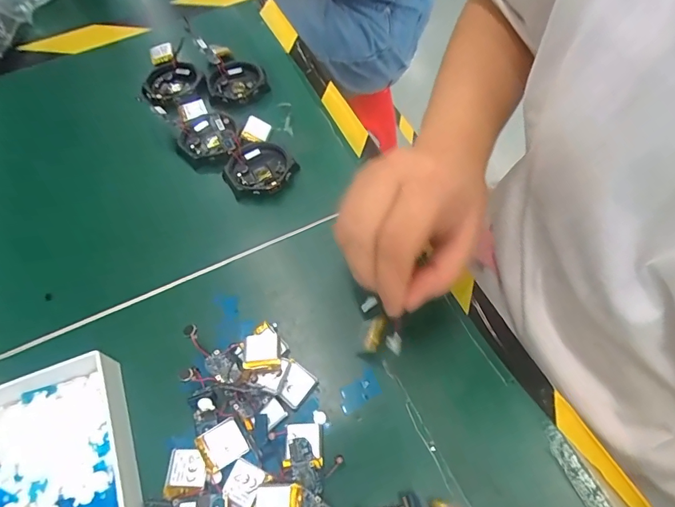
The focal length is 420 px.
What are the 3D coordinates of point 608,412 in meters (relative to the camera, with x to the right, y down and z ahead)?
(0.171, 0.100, 0.260)

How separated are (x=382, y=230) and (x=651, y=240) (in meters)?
0.126

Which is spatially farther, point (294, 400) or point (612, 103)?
point (294, 400)

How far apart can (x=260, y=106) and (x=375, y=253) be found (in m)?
0.220

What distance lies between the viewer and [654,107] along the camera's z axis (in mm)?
173

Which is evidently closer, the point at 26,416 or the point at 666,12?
the point at 666,12

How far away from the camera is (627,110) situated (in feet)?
0.590

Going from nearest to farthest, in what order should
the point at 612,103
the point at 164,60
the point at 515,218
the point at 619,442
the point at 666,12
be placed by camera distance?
the point at 666,12
the point at 612,103
the point at 619,442
the point at 515,218
the point at 164,60

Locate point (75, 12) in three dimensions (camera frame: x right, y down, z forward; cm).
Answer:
(-30.1, -27.8, 49.9)

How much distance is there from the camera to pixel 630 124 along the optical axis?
0.590 feet

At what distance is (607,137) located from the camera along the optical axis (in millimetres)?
188

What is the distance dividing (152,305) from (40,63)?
1.044 feet

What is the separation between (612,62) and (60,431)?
33.6 cm

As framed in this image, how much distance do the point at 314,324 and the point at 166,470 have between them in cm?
11.4

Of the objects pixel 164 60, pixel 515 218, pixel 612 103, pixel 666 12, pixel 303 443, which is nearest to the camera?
pixel 666 12

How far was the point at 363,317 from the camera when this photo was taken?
0.267 metres

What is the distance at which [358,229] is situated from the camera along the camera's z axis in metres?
0.219

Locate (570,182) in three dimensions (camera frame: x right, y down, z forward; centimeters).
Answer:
(12.1, -3.6, 21.5)

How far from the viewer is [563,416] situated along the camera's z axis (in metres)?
0.234

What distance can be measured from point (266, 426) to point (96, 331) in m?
0.132

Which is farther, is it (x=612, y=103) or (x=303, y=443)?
(x=303, y=443)

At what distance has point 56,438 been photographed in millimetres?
237

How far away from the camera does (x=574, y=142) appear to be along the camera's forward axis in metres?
0.209
